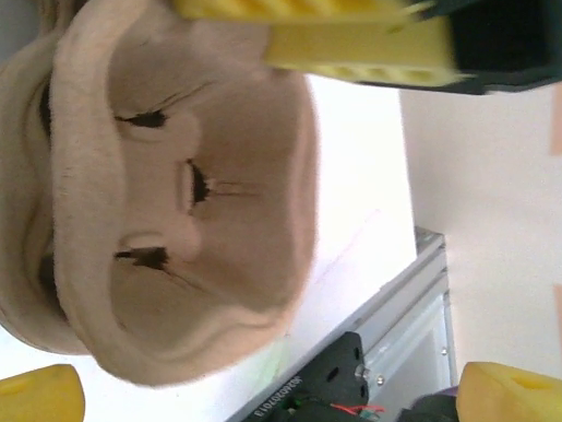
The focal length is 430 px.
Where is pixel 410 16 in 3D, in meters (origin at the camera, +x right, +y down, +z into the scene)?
(0.023, -0.034, 0.077)

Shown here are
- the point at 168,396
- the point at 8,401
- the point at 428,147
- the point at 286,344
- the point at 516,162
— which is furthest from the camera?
the point at 428,147

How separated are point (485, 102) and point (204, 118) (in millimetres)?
375

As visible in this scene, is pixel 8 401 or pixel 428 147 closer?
pixel 8 401

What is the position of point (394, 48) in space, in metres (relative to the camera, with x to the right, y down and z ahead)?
(0.029, -0.041, 0.112)

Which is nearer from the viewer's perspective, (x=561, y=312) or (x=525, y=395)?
(x=525, y=395)

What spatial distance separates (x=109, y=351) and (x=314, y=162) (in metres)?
0.100

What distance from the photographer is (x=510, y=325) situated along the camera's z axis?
0.489m

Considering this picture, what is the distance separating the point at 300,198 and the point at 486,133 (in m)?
0.362

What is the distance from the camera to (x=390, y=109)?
40.0 centimetres

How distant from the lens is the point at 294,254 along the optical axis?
0.518 ft

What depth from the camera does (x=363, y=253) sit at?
36.4 centimetres

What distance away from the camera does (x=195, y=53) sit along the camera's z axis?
126mm

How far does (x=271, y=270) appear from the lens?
0.521 ft

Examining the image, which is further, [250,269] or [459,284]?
[459,284]

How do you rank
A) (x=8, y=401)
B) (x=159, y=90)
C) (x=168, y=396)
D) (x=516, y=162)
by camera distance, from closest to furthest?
(x=8, y=401), (x=159, y=90), (x=168, y=396), (x=516, y=162)

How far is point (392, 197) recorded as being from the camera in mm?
402

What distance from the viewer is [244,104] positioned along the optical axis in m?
0.155

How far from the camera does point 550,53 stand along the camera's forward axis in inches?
3.48

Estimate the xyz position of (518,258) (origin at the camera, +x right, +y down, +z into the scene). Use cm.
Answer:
(25.4, 5.1, 46.5)

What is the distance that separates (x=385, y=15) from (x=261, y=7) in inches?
1.00

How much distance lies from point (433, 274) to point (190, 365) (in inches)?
16.57

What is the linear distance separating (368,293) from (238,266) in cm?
23.1
